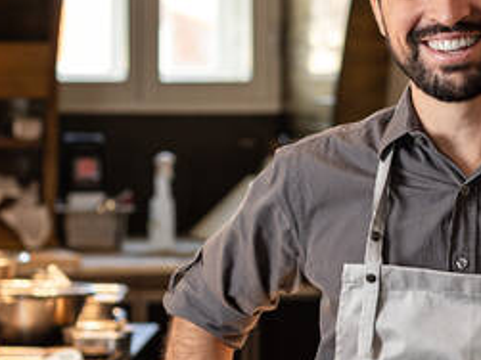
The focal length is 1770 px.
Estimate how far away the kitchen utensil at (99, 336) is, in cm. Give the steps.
Edge pixels: (66, 338), (130, 338)
Actual span ≈ 16.3 cm
Span in pixels = 130 - 66 = 64 px
Depth = focal length × actual span / span in pixels = 1770 × 16.3 / 64 = 450.8 cm
